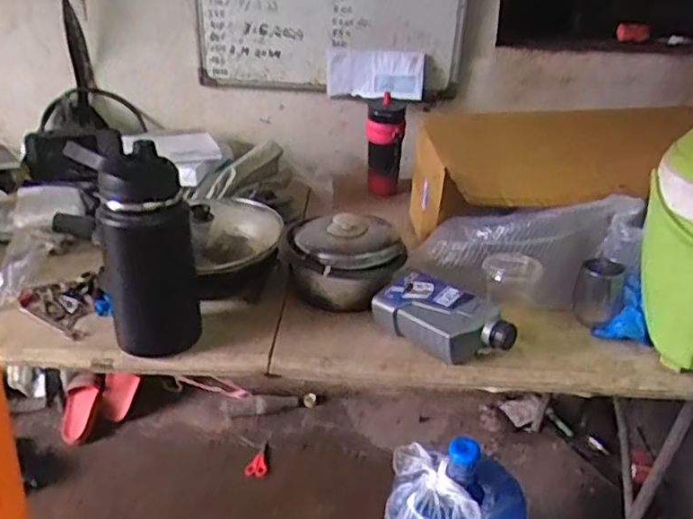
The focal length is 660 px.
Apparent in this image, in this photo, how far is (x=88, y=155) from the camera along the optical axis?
87.4cm

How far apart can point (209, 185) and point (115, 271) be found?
510mm

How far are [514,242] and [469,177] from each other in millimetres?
179

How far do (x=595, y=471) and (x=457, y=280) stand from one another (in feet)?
3.450

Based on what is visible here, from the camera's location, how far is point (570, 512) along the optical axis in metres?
1.796

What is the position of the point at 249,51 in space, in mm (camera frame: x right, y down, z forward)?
(-231, -496, 1586)

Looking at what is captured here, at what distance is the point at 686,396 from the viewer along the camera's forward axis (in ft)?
3.352

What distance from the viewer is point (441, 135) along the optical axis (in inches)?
49.19

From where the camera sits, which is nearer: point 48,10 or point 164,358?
point 164,358

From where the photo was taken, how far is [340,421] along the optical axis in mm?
2064

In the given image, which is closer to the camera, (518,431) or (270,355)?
(270,355)

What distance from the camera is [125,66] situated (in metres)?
1.629

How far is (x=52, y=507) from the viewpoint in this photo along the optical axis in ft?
5.689

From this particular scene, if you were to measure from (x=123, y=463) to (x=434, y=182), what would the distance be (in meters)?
1.272

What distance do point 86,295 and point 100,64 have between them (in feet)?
2.294

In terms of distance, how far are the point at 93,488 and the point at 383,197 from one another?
1.131 metres

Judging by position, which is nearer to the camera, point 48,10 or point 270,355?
point 270,355

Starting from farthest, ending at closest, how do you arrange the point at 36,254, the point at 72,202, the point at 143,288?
the point at 72,202 → the point at 36,254 → the point at 143,288

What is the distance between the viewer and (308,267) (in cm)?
111.4

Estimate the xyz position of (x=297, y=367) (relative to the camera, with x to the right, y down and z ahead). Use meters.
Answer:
(-0.075, 0.166, 1.025)

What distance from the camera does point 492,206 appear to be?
112.6 cm

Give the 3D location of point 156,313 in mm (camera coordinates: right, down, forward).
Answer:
(-291, 83, 1029)

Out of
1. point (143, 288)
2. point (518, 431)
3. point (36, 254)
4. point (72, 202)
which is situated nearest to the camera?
point (143, 288)
